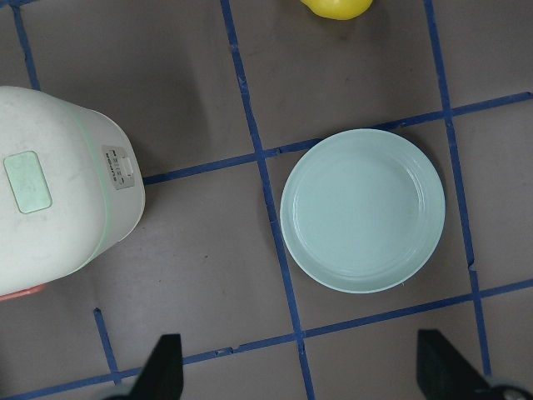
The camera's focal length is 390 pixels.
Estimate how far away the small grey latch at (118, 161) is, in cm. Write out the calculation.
Actual size ≈ 4.2 cm
Edges: (114, 147), (126, 187)
Size in pixels = √((126 - 114)² + (187 - 147)²) = 42 px
Depth = focal length × actual size / size in pixels = 390 × 4.2 / 42 = 39.0 cm
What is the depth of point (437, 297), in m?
0.510
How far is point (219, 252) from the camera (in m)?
0.498
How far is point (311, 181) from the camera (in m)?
0.477
